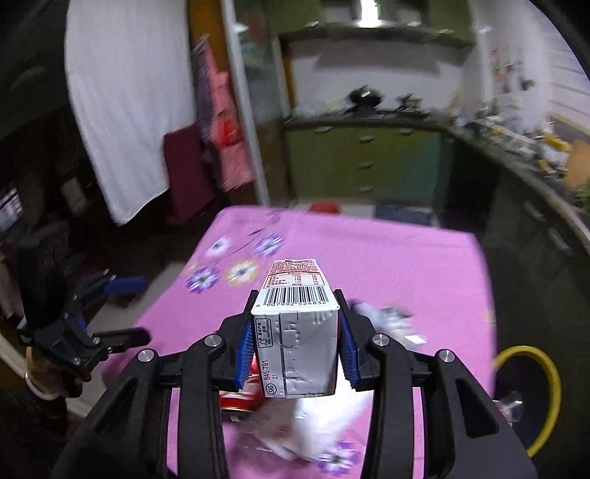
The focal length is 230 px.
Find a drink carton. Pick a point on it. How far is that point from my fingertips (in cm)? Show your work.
Where the fingertips would meet: pixel (295, 306), depth ~ 12.9 cm
Drink carton: pixel (295, 332), depth ~ 8.8 cm
Ahead = object depth - fingertip depth = 8.8 - 12.9 = -4.1 cm
Right of the fingertips ~ 0.0 cm
Down from the fingertips ~ -0.1 cm
Straight-line distance = sqrt(ahead**2 + right**2 + down**2) = sqrt((-4.1)**2 + 0.0**2 + (-0.1)**2) = 4.1 cm
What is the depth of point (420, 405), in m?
0.188
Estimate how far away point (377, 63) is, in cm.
148.7
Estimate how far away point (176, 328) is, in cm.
33.1
